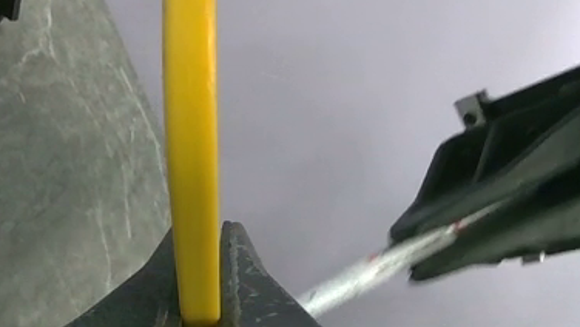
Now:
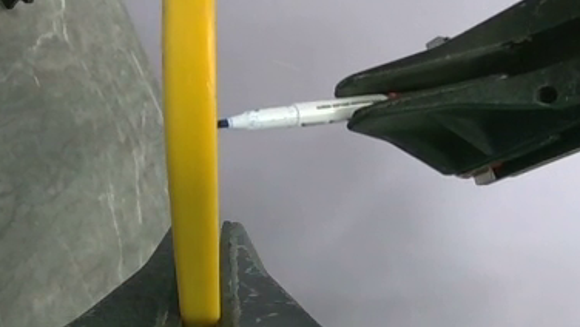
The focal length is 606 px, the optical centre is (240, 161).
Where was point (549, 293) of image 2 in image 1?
[543, 300]
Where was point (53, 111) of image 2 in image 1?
[39, 127]
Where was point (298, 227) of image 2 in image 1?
[290, 239]
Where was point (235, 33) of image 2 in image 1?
[223, 46]
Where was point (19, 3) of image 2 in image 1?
[3, 21]
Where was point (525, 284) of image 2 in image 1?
[518, 291]
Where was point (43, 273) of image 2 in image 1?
[29, 290]
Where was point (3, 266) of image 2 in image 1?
out of view
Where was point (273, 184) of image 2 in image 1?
[265, 196]
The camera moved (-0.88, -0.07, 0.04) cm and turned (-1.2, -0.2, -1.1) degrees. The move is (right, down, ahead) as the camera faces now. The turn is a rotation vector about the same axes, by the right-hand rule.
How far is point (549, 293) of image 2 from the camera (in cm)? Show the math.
In image 1: (543, 300)
Lens distortion: small
With the camera's turn undone = (543, 300) rotated by (1.2, 0.2, 1.1) degrees = (542, 293)
Shift in x = 542 - 549 = -7 px, too small to triangulate
Depth: about 71.5 cm
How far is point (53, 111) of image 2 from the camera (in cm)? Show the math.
In image 1: (39, 127)
Lens distortion: small
With the camera's turn undone = (39, 127) rotated by (1.2, 0.2, 1.1) degrees = (42, 110)
Shift in x = 42 - 53 = -11 px
Pixels from centre = 42 - 240 = -198 px
Depth = (focal length * move right - pixels from centre * move ahead) / shift = (606 * (-0.88) - (-198) * 0.04) / (-11) = (-533.28 - (-7.92)) / (-11) = -525.36 / (-11) = 47.8 cm
